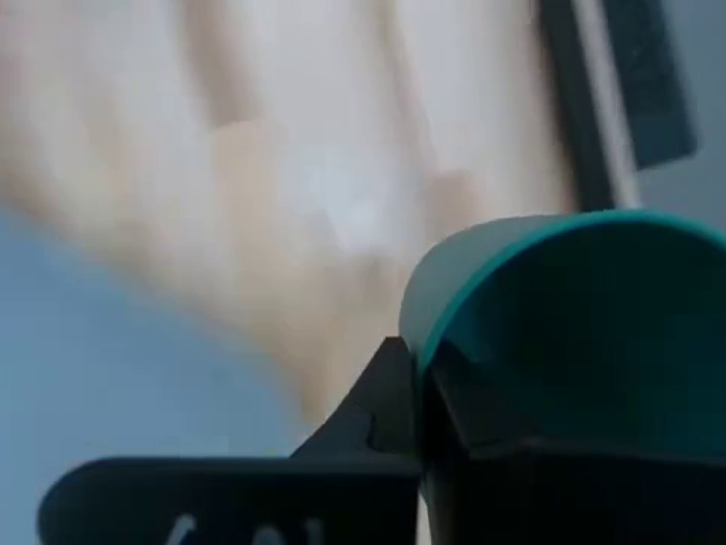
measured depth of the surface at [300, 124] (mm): 312
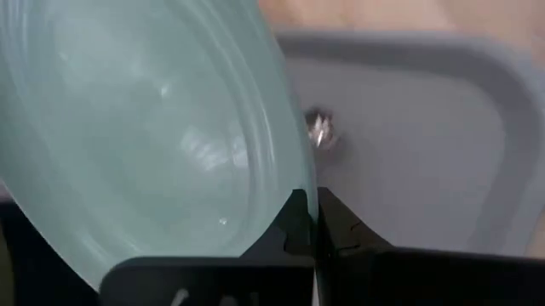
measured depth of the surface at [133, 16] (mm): 131
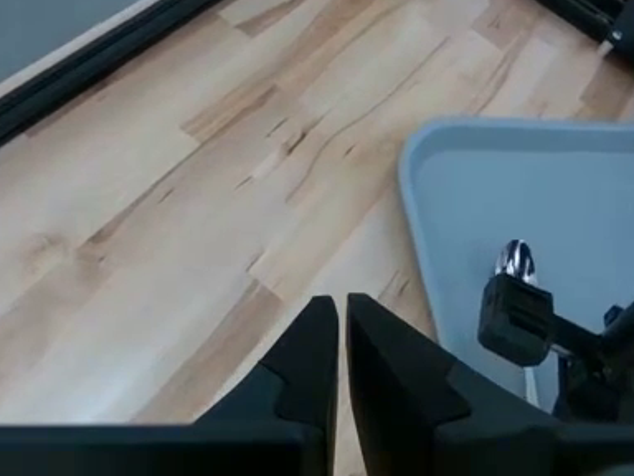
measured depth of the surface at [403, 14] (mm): 547
